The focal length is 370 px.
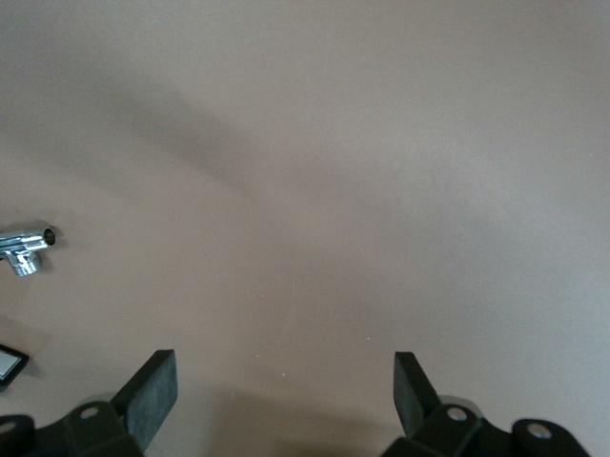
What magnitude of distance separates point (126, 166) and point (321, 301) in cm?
20.7

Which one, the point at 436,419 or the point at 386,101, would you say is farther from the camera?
the point at 386,101

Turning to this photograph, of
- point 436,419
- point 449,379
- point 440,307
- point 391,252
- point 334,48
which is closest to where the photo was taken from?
point 436,419

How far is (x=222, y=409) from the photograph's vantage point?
39.7 centimetres

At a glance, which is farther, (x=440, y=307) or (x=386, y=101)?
(x=440, y=307)

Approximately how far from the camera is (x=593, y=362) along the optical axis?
0.40 metres

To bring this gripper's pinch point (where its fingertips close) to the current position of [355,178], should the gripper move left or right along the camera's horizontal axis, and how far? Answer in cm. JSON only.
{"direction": "right", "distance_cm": 5.0}

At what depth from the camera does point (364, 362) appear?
383 mm

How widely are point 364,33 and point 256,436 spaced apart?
0.41 m

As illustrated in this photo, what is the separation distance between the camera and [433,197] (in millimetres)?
320

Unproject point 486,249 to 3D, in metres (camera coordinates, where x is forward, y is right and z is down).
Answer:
(0.342, 0.166, 0.016)

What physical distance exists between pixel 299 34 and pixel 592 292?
1.211 feet

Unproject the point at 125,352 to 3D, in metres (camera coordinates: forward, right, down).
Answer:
(0.362, -0.180, 0.119)

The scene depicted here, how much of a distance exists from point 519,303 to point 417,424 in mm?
305

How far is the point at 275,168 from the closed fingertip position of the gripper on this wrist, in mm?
180

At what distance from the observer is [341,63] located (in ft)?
0.91

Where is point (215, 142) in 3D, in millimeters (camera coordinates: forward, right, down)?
(292, -73, -72)

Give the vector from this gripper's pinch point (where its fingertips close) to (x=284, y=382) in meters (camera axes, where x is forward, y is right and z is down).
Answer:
(0.223, -0.014, 0.095)

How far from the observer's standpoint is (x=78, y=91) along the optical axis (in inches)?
10.75

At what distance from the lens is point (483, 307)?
366mm

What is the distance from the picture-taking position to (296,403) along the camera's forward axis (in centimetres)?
39.9

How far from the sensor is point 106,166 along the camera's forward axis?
11.58 inches

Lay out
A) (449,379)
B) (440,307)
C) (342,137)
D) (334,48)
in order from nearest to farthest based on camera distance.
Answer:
(334,48) → (342,137) → (440,307) → (449,379)

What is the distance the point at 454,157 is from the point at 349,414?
0.967 ft

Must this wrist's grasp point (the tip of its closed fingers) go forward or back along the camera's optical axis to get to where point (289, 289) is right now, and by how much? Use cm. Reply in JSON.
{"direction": "forward", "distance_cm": 18.2}

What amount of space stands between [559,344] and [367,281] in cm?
22.7

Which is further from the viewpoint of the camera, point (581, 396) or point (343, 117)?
point (581, 396)
